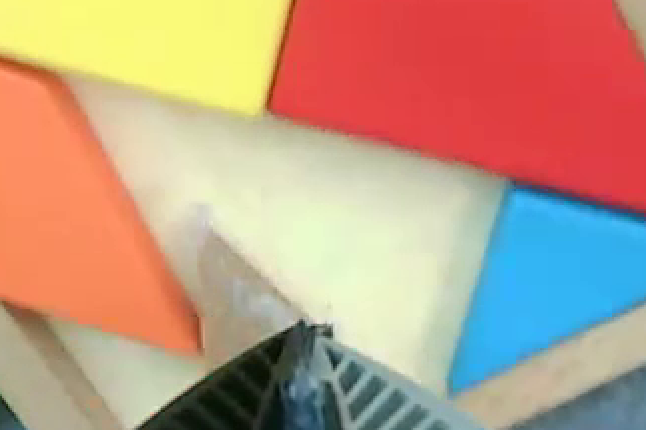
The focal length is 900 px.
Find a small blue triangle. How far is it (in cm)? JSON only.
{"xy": [567, 265], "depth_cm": 13.1}
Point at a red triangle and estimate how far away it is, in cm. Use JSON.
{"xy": [457, 32], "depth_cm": 12.3}
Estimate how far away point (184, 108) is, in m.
0.136
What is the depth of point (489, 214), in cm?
13.8
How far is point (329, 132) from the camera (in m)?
0.136
